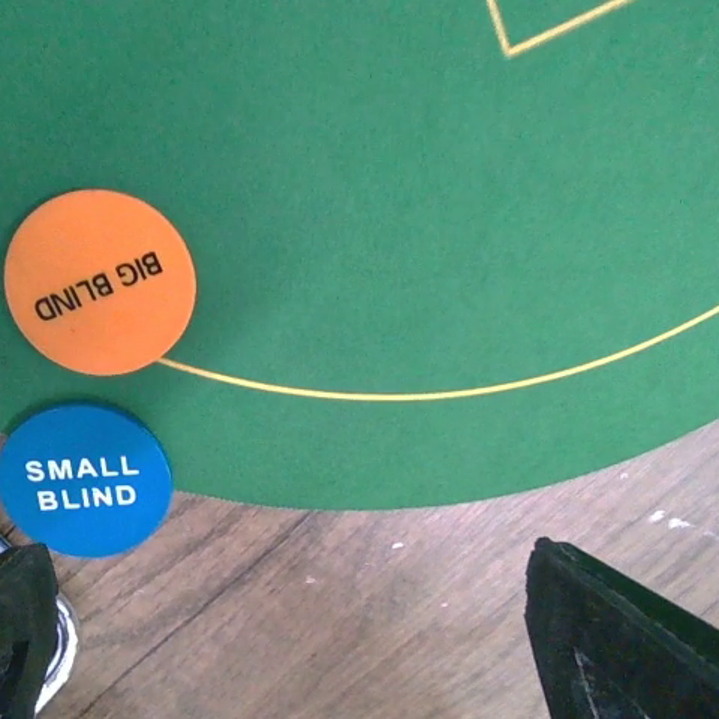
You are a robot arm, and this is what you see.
- the round orange plastic disc seen at (99, 270) camera distance: 15 centimeters
- the blue disc seen at (83, 475) to the round orange plastic disc seen at (99, 270) straight line: 6 centimeters
- the round orange plastic disc seen at (99, 270) breadth: 5 centimeters
